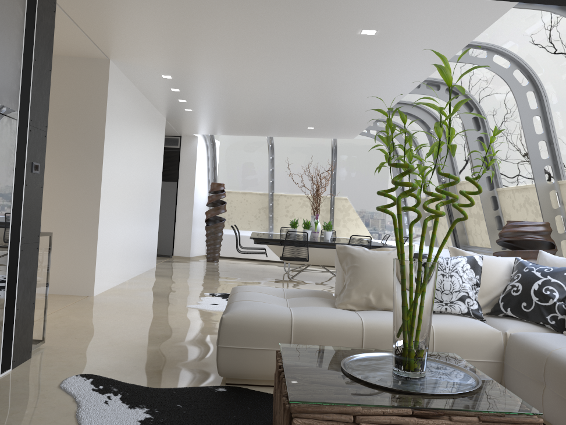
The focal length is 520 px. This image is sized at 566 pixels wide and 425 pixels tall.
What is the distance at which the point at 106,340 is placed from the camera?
13.9ft

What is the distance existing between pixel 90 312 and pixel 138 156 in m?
3.40

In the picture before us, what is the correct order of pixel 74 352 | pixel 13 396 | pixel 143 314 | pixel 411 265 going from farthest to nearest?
1. pixel 143 314
2. pixel 74 352
3. pixel 13 396
4. pixel 411 265

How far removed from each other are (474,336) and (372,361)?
3.75 ft

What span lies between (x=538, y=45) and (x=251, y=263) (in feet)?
26.4

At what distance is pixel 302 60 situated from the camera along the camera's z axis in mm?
5881

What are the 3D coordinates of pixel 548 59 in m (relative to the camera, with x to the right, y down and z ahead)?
(2.87, -1.65, 5.59)

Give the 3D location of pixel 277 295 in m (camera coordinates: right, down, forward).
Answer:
(-0.05, 0.68, 4.22)

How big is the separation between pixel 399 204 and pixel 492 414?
36.3 inches

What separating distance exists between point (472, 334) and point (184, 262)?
8593mm

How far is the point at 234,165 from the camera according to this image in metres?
13.1

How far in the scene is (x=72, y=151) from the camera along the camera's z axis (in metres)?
6.27

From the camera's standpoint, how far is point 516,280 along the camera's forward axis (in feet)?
12.1

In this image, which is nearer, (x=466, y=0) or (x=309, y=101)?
(x=466, y=0)

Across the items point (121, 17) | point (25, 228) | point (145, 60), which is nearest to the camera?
point (25, 228)

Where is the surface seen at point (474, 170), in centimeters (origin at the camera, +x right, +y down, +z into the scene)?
(280, -62, 754)

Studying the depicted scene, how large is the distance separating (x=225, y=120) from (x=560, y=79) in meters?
5.91

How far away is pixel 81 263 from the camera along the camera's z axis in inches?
247

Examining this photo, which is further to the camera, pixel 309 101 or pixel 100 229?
pixel 309 101

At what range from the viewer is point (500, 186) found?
7.50 m

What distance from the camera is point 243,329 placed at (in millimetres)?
3254

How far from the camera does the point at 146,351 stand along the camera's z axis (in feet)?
13.1

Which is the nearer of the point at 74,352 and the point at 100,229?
the point at 74,352
